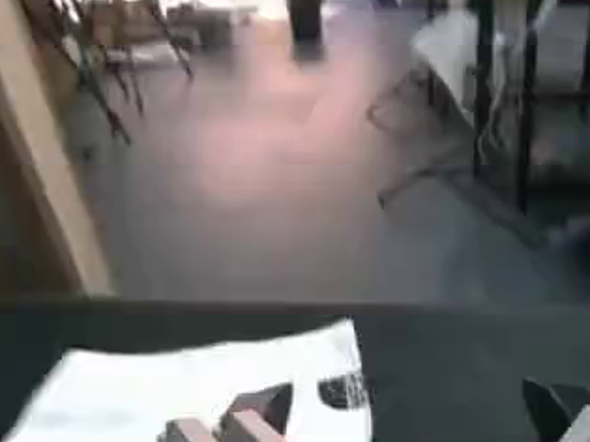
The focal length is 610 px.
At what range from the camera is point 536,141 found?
293.4cm

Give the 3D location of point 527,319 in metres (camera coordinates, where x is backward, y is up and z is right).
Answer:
(-0.371, -0.063, 0.148)

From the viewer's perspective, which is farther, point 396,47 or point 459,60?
point 396,47

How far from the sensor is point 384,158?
2.88 meters

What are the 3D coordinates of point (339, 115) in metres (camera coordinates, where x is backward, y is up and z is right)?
(-3.512, 0.599, 0.265)

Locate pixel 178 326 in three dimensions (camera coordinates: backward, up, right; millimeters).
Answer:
(-414, -70, -75)

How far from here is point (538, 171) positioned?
8.570ft

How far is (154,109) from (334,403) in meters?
3.77

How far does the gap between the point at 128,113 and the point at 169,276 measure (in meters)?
1.95

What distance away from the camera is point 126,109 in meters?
3.95

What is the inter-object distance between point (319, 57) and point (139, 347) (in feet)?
15.04

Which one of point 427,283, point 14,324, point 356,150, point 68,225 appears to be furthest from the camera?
point 356,150

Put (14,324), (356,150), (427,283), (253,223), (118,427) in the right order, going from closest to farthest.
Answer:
(118,427) → (14,324) → (427,283) → (253,223) → (356,150)

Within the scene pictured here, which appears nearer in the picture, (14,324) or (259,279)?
(14,324)

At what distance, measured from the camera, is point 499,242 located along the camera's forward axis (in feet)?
6.86

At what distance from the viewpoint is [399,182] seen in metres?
2.61

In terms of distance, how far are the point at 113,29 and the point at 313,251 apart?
3.25 m

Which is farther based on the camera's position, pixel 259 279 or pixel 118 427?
pixel 259 279

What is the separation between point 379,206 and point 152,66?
9.968 ft

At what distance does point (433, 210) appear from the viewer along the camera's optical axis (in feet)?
7.75

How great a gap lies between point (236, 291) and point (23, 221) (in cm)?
98.4

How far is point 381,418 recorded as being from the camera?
12.43 inches

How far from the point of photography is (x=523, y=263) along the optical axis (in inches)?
76.48
